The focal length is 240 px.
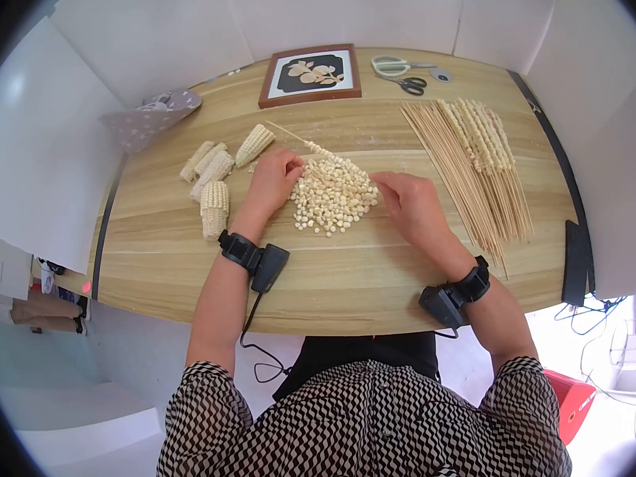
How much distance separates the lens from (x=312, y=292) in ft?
1.126

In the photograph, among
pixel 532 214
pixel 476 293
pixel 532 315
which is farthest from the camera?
pixel 532 315

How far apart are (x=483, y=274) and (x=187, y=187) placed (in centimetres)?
54.2

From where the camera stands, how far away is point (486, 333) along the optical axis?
24.9 centimetres

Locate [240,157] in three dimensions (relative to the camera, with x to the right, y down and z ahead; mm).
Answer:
(-141, -145, 407)

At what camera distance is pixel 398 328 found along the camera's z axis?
311 mm

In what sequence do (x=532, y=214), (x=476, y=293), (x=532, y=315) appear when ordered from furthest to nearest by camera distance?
(x=532, y=315) > (x=532, y=214) > (x=476, y=293)

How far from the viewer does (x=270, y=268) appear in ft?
1.101

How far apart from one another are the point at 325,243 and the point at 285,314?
12.0cm

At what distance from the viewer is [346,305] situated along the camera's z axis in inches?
13.00

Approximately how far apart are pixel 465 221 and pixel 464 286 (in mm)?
131

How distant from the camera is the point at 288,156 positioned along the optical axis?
0.358 metres

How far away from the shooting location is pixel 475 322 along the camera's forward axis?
265 mm

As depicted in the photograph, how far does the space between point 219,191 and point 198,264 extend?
133 millimetres

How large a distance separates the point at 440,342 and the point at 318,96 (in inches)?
41.86

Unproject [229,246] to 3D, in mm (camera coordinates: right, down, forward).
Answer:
(-121, 11, 316)

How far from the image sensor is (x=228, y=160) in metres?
0.413

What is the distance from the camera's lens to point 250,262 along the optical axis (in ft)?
1.090

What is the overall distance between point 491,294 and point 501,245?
0.118 meters

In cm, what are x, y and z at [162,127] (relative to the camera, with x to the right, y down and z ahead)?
(-41.5, -28.9, 50.0)

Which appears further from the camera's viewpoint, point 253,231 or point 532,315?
point 532,315

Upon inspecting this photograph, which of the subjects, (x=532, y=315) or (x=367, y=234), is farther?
(x=532, y=315)
